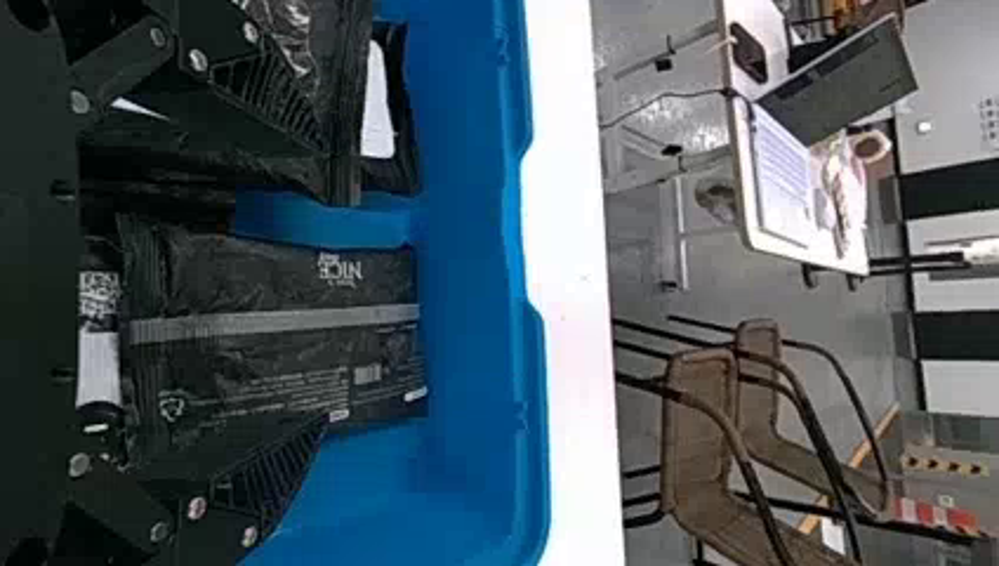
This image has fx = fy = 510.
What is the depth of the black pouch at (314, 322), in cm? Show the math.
True span ≈ 12.2 cm
Edges: (122, 341), (418, 313)
Span in pixels = √((418 − 122)² + (341 − 313)²) = 297 px
Depth = focal length × true span ÷ span in pixels = 510 × 12.2 ÷ 297 = 20.9 cm
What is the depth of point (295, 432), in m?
0.14
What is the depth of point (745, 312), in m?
2.82
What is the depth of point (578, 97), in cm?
43.2
